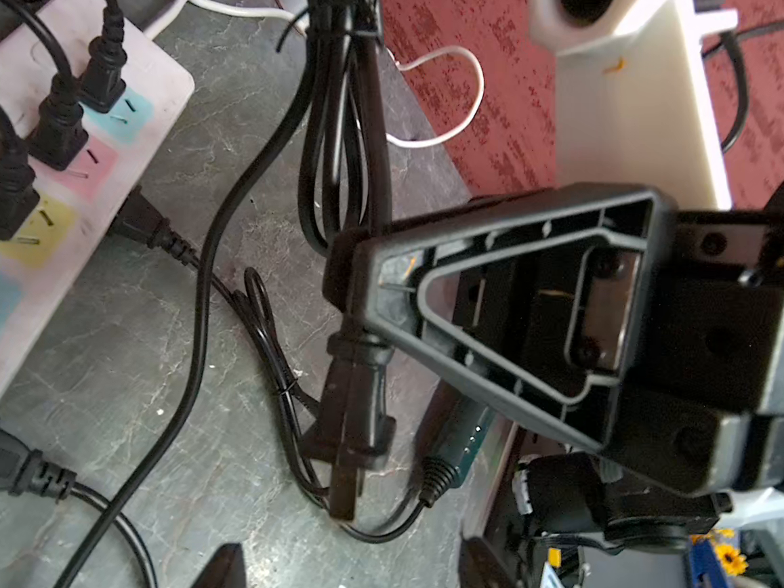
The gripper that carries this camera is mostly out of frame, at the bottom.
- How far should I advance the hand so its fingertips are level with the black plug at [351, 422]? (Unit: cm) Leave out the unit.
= 1.4
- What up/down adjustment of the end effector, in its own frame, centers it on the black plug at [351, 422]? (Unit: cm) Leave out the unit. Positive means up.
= 2.3
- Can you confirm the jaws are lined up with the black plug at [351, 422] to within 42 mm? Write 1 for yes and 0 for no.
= 1
